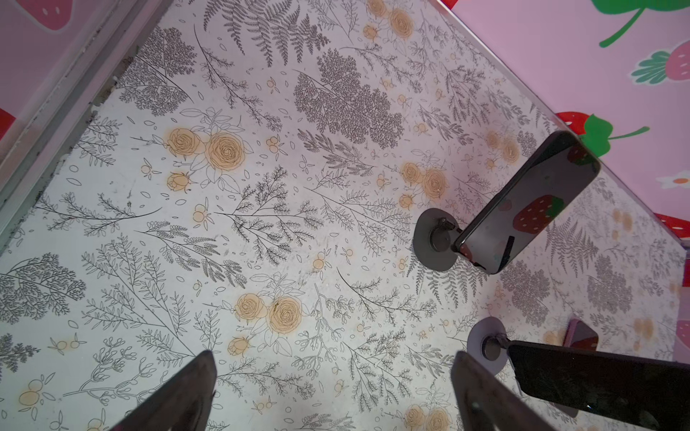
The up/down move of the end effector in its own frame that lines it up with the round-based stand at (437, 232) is 7.2 cm down.
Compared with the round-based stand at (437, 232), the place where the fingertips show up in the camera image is lower.
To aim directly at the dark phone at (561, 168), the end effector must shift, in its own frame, up.
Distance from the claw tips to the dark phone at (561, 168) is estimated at 28.1 cm.
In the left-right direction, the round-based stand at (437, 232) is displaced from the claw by 13.8 cm right.
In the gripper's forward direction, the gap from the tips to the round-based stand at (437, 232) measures 22.7 cm.
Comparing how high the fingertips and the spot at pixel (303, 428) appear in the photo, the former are higher.
